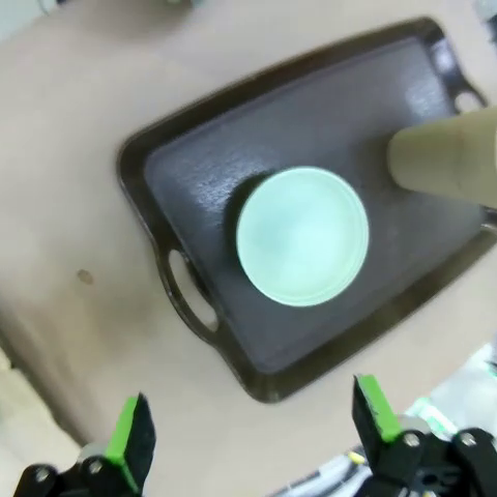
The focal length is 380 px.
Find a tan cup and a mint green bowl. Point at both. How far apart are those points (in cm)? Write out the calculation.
Tan cup: pixel (491, 155), depth ~ 22.0 cm
Mint green bowl: pixel (301, 228), depth ~ 32.9 cm
Gap in the image plane ~ 13.6 cm
Depth gap = 32.9 - 22.0 = 10.9 cm
Total distance = sqrt(gap in the image plane**2 + depth gap**2) = sqrt(13.6**2 + 10.9**2) = 17.4 cm
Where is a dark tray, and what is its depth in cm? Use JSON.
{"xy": [327, 109], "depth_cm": 35.5}
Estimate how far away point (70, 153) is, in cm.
29.5
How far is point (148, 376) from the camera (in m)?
0.36
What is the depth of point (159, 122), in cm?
30.1
